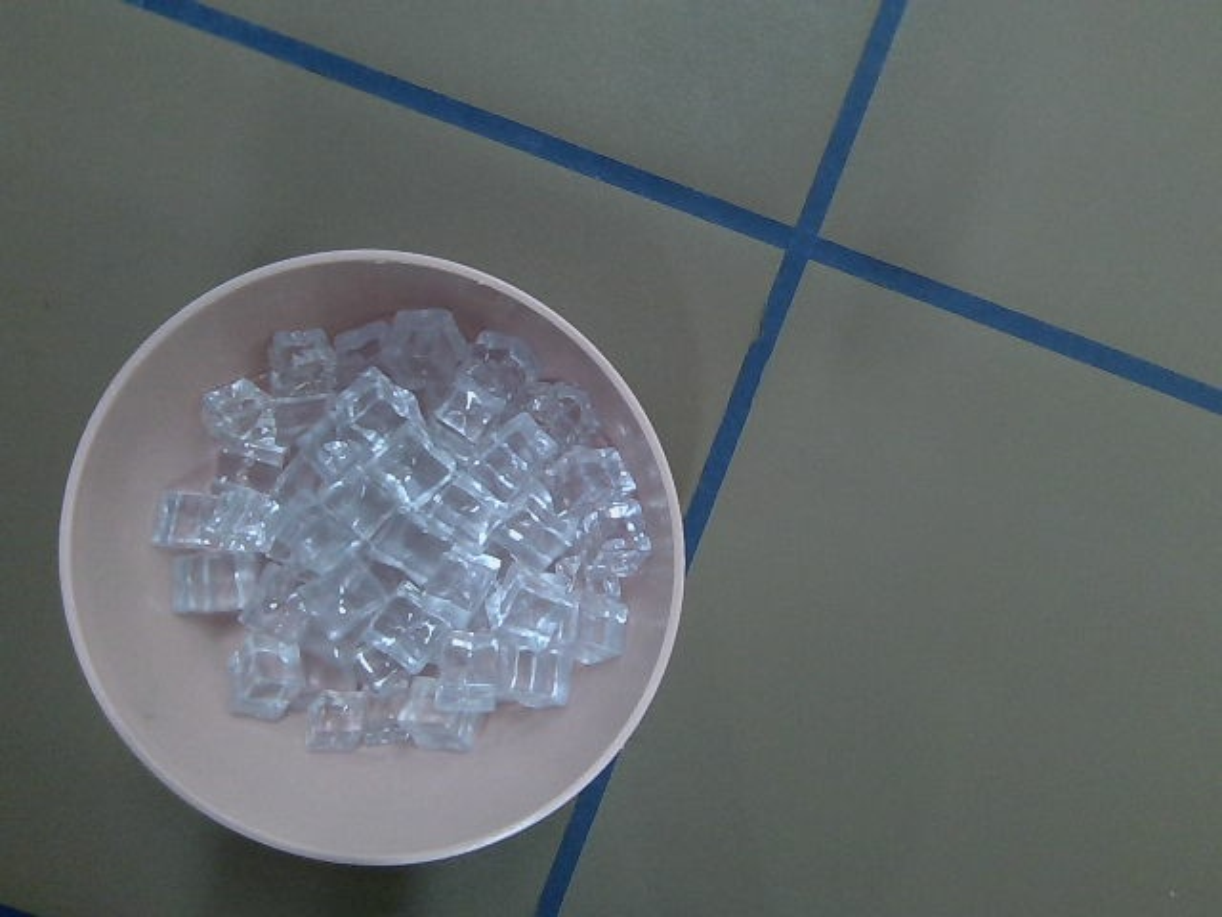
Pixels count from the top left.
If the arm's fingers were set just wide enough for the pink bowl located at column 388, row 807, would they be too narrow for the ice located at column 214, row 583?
No.

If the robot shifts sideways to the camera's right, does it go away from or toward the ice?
Away from.

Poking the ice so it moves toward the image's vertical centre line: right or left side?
Left.

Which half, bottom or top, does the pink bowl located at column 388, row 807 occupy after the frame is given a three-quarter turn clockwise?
Bottom.

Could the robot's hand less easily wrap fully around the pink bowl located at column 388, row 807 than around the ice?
Yes.

